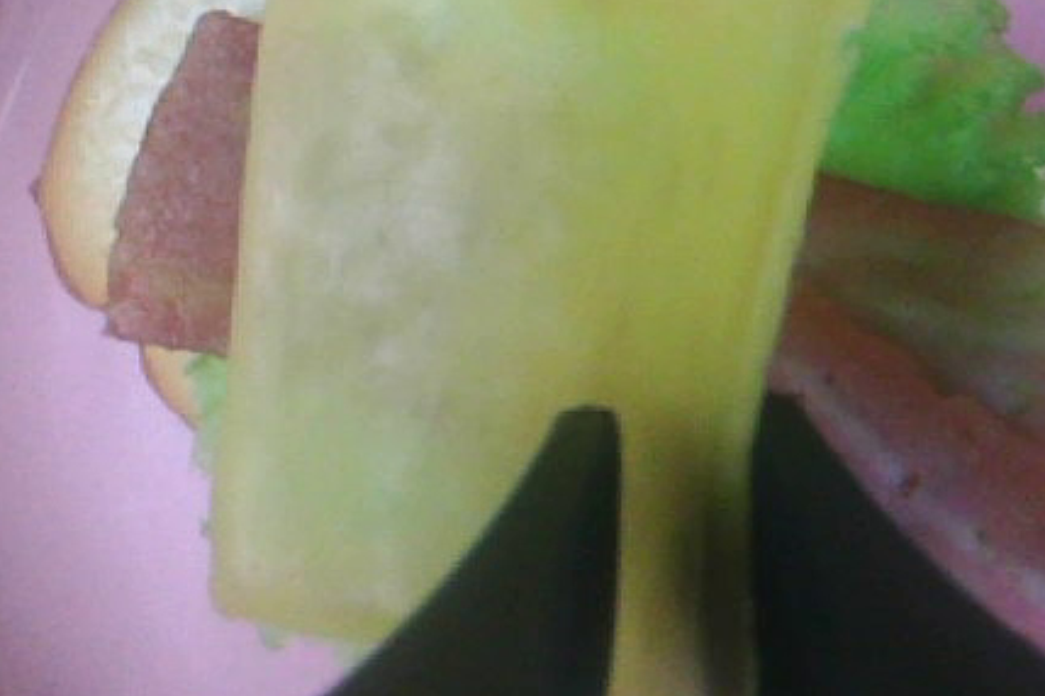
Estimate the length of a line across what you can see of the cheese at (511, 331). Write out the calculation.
Real span ≈ 5.7 cm
Endpoints: (237, 294), (766, 367)
Span in pixels = sqrt((766 - 237)^2 + (367 - 294)^2) = 534 px
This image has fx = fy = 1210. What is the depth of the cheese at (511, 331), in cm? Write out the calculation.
Depth = focal length * real span / span in pixels = 1210 * 5.7 / 534 = 12.9 cm
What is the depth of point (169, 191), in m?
0.15
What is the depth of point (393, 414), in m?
0.13
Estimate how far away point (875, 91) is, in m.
0.16
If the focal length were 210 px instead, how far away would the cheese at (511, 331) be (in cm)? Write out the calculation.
Depth = focal length * real span / span in pixels = 210 * 5.7 / 534 = 2.2 cm
